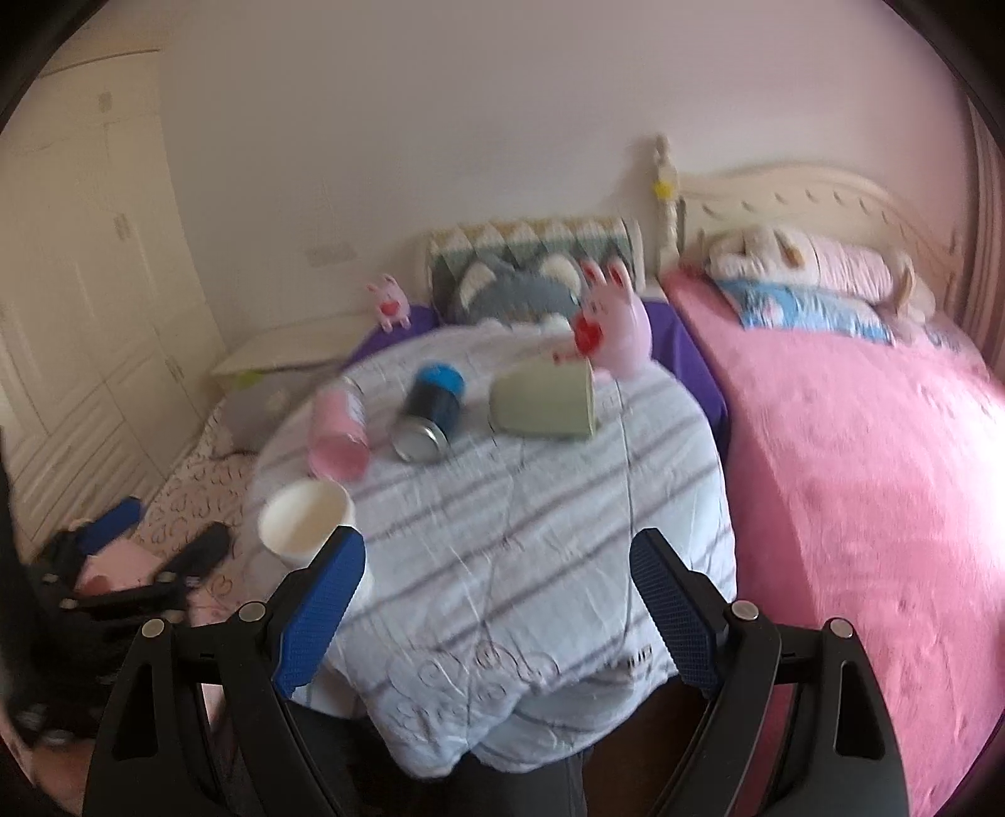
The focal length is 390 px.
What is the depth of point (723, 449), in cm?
66.3
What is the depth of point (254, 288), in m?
1.542
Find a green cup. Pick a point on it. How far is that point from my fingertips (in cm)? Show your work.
Where the fingertips would meet: pixel (498, 538), depth ≈ 12.9 cm
Green cup: pixel (544, 403), depth ≈ 37.0 cm
Ahead = object depth - fingertip depth = 37.0 - 12.9 = 24.1 cm
Right of the fingertips ≈ 4.6 cm
Down from the fingertips ≈ -6.3 cm
Distance = sqrt(ahead^2 + right^2 + down^2) = sqrt(24.1^2 + 4.6^2 + (-6.3)^2) = 25.3 cm
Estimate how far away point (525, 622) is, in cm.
24.6
